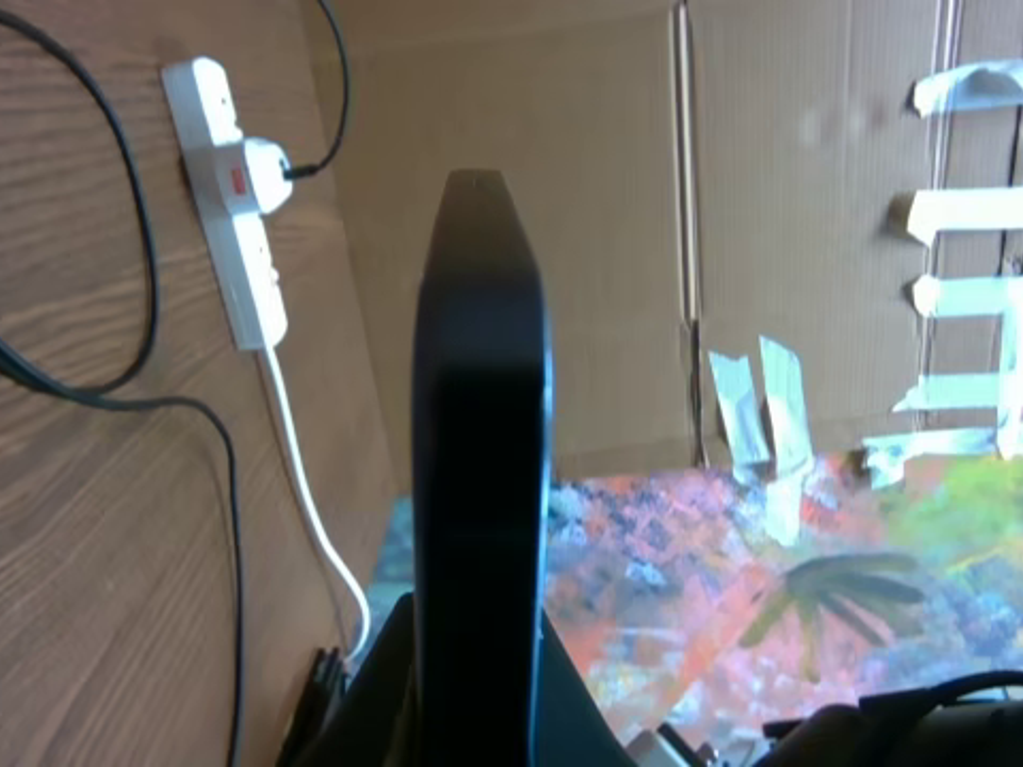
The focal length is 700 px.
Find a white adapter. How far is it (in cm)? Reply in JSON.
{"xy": [235, 167], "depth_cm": 47.2}
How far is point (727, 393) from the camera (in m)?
0.943
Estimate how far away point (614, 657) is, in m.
1.126
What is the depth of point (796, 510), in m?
1.010
